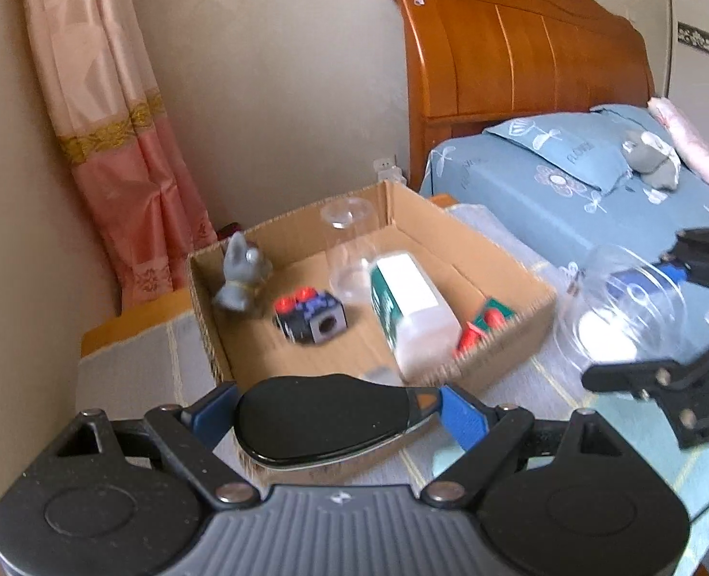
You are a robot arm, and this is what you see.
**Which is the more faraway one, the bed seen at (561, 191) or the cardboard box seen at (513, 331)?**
bed

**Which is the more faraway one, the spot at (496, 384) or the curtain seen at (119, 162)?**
curtain seen at (119, 162)

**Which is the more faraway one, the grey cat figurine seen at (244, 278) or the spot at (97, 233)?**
spot at (97, 233)

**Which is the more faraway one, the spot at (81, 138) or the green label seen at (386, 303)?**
spot at (81, 138)

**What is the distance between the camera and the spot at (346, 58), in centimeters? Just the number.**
90.5

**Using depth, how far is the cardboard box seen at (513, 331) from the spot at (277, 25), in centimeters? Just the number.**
97.4

